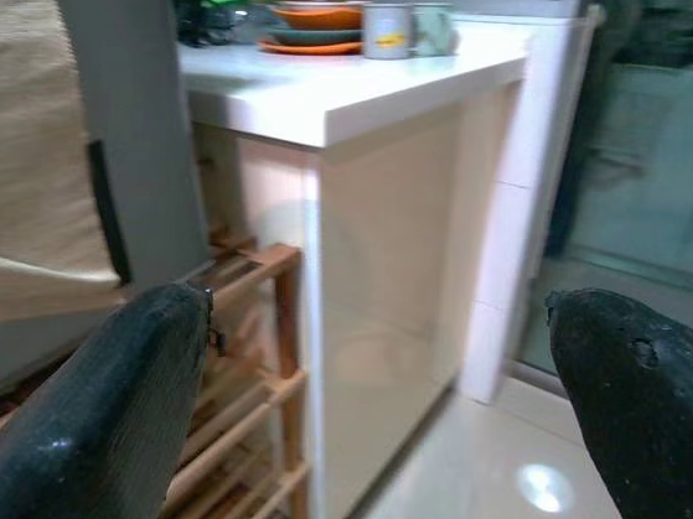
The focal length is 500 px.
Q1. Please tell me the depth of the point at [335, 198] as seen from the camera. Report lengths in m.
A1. 0.516 m.

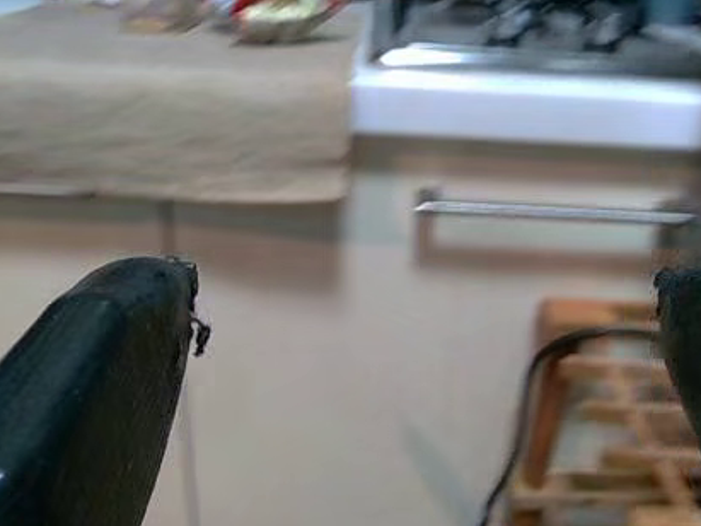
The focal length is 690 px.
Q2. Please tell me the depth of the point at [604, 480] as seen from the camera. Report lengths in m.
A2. 0.576 m.

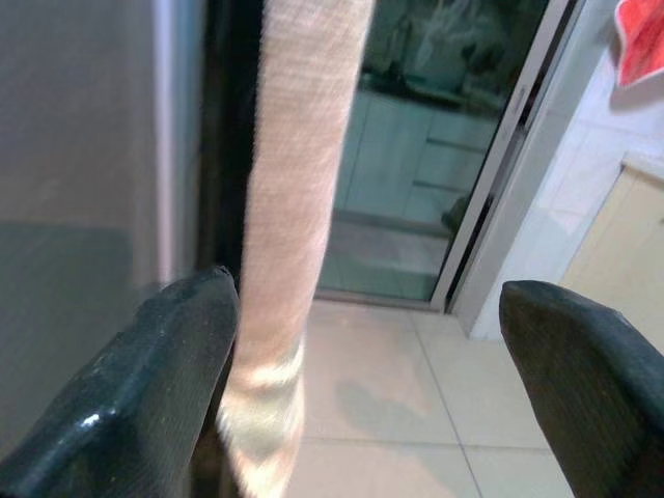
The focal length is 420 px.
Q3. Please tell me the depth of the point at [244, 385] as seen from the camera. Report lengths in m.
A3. 0.127 m.

